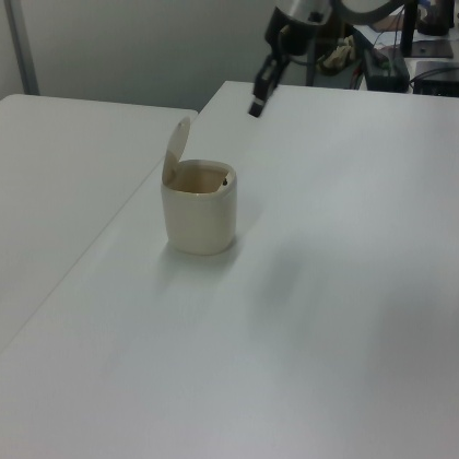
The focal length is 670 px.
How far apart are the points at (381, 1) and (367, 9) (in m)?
0.02
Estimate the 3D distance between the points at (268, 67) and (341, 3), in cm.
18.9
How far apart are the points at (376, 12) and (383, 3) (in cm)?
1.4
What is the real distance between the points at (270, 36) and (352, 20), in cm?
17.1
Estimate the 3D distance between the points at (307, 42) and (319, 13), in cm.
5.1
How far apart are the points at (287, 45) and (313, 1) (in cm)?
7.5
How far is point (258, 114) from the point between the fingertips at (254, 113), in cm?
1.2
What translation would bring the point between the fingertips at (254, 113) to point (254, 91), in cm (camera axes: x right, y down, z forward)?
-0.6, -2.2, -5.8
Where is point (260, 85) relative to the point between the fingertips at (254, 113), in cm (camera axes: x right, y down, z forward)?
0.2, -2.5, -8.1
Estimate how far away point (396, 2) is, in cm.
84.6
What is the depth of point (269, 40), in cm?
102.8
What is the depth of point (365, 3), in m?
0.85
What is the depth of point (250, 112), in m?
1.13
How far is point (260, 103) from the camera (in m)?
1.11
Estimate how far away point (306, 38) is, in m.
1.01
